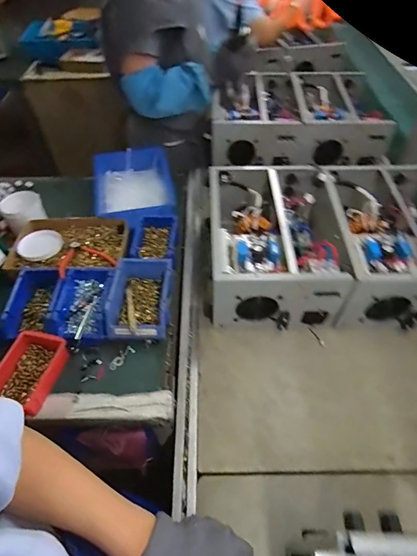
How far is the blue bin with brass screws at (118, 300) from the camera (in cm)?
77.0
